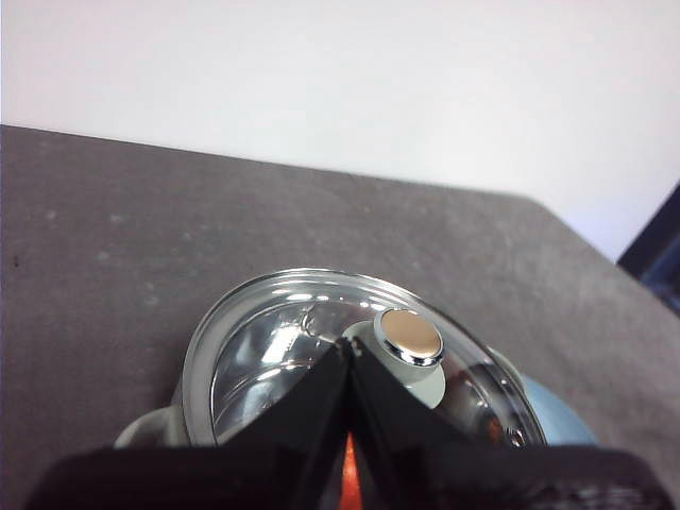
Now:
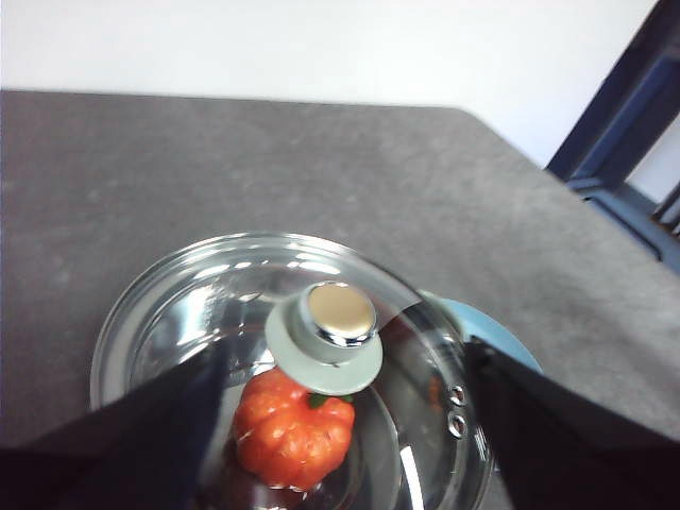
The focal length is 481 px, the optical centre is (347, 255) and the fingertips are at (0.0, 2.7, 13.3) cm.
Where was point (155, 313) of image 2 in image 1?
[243, 324]
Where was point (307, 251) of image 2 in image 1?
[378, 294]
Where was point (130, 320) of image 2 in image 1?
[221, 327]
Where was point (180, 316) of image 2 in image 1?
[262, 335]
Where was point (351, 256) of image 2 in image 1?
[418, 303]
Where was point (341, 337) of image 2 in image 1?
[409, 355]
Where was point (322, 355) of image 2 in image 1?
[393, 371]
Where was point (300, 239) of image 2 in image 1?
[372, 281]
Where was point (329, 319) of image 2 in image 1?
[400, 338]
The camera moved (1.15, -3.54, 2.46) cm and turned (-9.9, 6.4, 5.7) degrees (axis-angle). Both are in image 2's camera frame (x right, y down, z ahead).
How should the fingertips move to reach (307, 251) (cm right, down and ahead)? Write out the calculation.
In image 1: (378, 294)
Lens distortion: small
Without the rotation = (378, 294) rotated by (9.9, -6.4, -5.7) degrees = (324, 210)
Parallax in y = 210 - 251 = -41 px
Pixels from centre = 210 - 255 = -45 px
Depth = (focal length * move down - pixels from centre * move ahead) / parallax = (481 * (-3.54) - (-45) * 2.46) / (-41) = (-1702.74 - (-110.7)) / (-41) = -1592.04 / (-41) = 38.8 cm
Right of the camera = (x - centre x) * depth / focal length = (307 - 347) * 38.8 / 481 = -3.2 cm
Down from the camera = (y - centre y) * depth / focal length = (251 - 255) * 38.8 / 481 = -0.3 cm
From the fingertips = (right, down, depth) - fingertips = (-3.2, -0.3, 38.8) - (0.0, 2.7, 13.3) = (-3.2, -3.0, 25.5) cm
Would closing now pinch that exact spot? no
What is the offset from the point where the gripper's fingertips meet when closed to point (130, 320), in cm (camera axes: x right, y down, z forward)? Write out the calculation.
In image 1: (221, 327)
Lens distortion: small
Without the rotation = (221, 327) rotated by (9.9, -6.4, -5.7) degrees = (168, 260)
Parallax in y = 260 - 320 = -60 px
Pixels from centre = 260 - 255 = 5 px
Depth = (focal length * move down - pixels from centre * move ahead) / parallax = (481 * (-3.54) - 5 * 2.46) / (-60) = (-1702.74 - 12.3) / (-60) = -1715.04 / (-60) = 28.6 cm
Right of the camera = (x - centre x) * depth / focal length = (130 - 347) * 28.6 / 481 = -12.9 cm
Down from the camera = (y - centre y) * depth / focal length = (320 - 255) * 28.6 / 481 = 3.9 cm
From the fingertips = (right, down, depth) - fingertips = (-12.9, 3.9, 28.6) - (0.0, 2.7, 13.3) = (-12.9, 1.2, 15.3) cm
Would closing now pinch that exact spot? no
